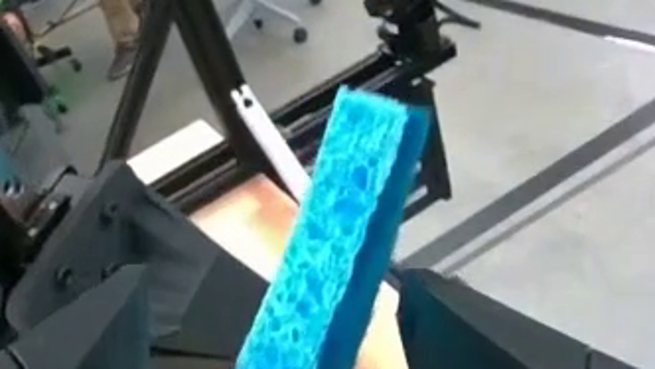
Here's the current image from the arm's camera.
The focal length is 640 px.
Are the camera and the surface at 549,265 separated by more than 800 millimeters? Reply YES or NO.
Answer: YES
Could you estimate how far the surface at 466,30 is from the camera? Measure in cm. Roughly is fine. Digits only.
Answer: 283
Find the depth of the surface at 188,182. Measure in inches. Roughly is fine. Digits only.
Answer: 30
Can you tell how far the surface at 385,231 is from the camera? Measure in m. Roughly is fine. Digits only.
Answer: 0.11
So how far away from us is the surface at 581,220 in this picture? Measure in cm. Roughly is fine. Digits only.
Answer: 181
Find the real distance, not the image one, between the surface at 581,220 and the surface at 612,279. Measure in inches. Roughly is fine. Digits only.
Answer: 9
